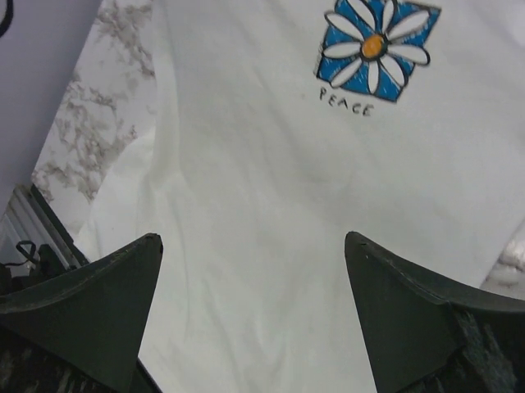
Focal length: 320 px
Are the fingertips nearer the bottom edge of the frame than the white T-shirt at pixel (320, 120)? Yes.
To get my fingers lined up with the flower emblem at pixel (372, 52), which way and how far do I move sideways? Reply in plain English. From here, 10.9 centimetres right.
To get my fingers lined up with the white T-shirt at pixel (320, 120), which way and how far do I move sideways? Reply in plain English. From here, 6.2 centimetres right.
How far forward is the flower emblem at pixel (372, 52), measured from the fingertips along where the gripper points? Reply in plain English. The flower emblem at pixel (372, 52) is 21.6 centimetres ahead.
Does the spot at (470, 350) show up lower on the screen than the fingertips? Yes.
